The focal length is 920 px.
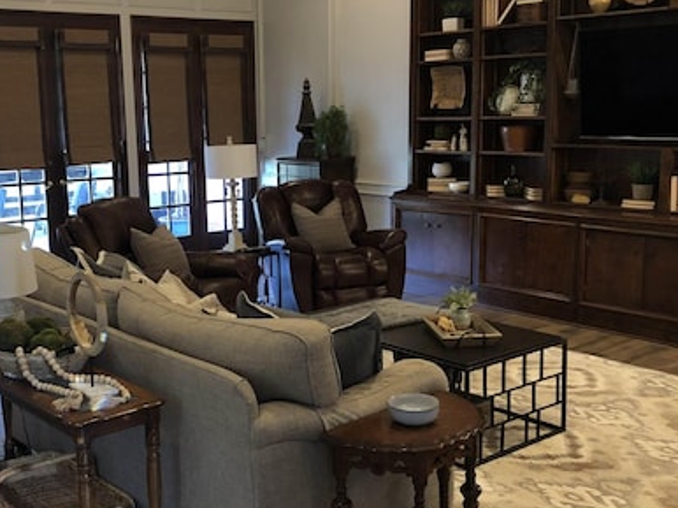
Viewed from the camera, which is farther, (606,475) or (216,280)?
(216,280)

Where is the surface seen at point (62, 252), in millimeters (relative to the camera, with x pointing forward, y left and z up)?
(7873, 2408, 17)

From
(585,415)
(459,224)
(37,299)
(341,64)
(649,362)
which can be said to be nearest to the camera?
(37,299)

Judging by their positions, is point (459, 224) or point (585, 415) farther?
point (459, 224)

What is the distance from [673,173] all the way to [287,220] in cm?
269

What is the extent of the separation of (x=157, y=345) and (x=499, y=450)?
72.5 inches

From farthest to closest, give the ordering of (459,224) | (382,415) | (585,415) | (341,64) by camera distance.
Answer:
(341,64)
(459,224)
(585,415)
(382,415)

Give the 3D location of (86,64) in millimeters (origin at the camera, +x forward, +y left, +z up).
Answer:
(8520, 2360, 1778)

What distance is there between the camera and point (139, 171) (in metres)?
8.99

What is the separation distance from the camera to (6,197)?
8.16 metres

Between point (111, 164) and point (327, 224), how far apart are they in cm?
297

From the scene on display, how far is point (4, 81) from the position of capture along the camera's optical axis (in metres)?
8.03

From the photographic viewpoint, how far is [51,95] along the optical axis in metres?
8.33

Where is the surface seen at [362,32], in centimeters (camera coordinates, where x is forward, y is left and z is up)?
(863, -21, 205)

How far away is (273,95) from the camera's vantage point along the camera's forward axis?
9.80m

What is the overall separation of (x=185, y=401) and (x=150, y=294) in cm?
68

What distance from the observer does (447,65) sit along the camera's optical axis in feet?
25.4

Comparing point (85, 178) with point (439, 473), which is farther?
point (85, 178)

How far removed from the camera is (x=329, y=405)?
2946 millimetres

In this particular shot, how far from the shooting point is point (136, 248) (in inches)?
232

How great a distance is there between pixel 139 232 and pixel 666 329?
349 centimetres

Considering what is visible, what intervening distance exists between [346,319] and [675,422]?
2025 mm

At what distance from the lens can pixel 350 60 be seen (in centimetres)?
879
